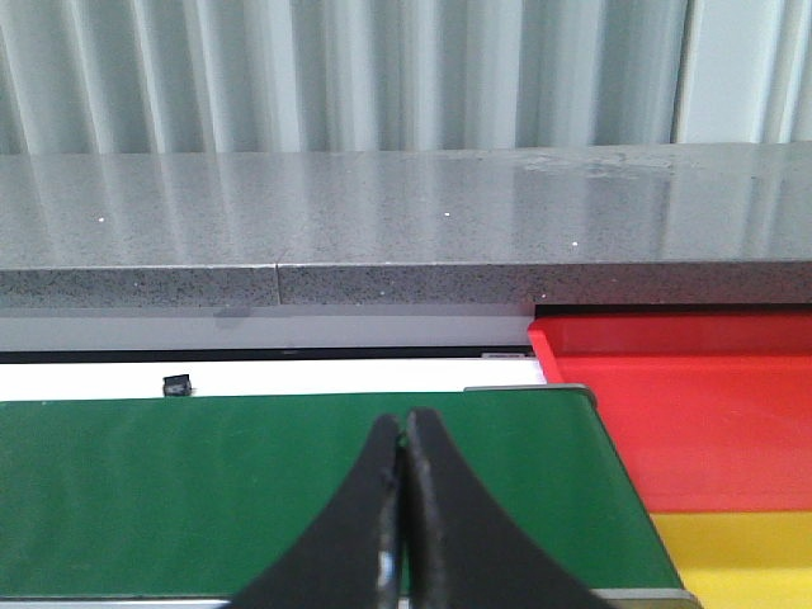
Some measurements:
What's the distance between the gripper's fingertips and the yellow tray at [742, 561] in cm? A rough figure will do.
=> 30 centimeters away.
Tell me the along-axis distance from the gripper's tips to the green conveyor belt. Give it in cm. A rough figure will do.
=> 15 centimeters from the fingertips.
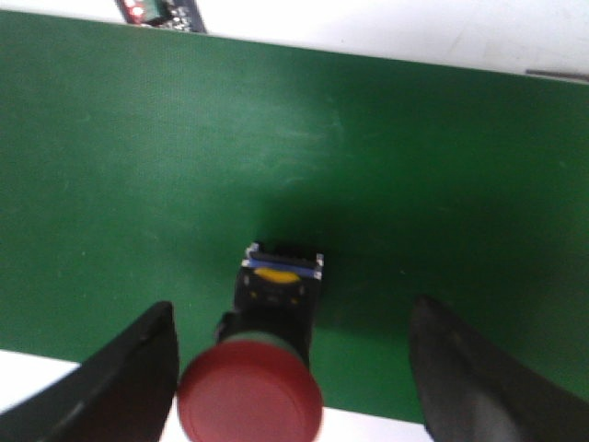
What's the distance between the gripper's fingertips and the yellow button at [279, 276] in cm? A rough figure will do.
=> 3 centimeters away.
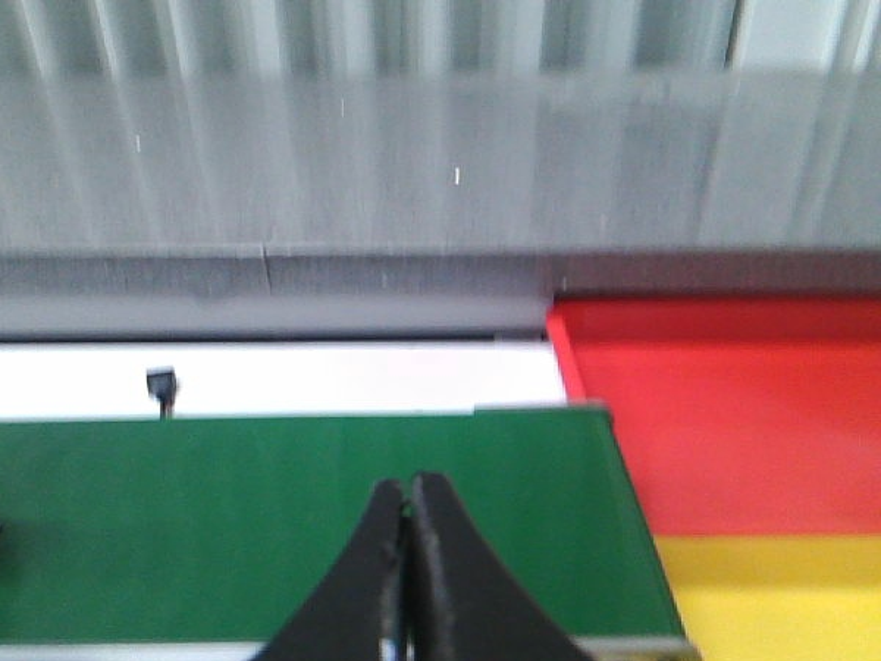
What's the distance between the gripper's fingertips and the green conveyor belt in cm? A rough figure will do.
=> 26 centimeters away.
